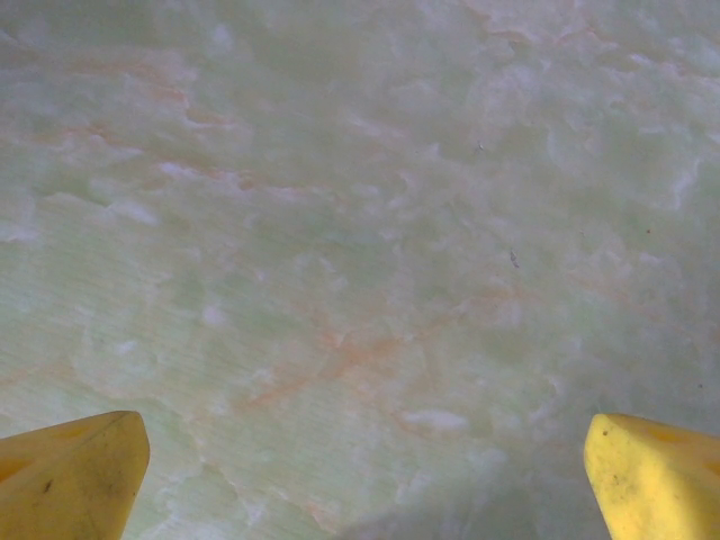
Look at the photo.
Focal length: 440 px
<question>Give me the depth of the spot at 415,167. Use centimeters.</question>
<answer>The spot at 415,167 sits about 22.1 cm away.</answer>
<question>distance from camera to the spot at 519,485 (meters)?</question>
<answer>That's 0.203 m.</answer>
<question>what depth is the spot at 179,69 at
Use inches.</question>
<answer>8.0 in, roughly.</answer>
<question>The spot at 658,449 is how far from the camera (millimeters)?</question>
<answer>The depth is 72 mm.</answer>
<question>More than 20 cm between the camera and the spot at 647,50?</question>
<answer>yep</answer>
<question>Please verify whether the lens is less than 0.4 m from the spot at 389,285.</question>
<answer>yep</answer>
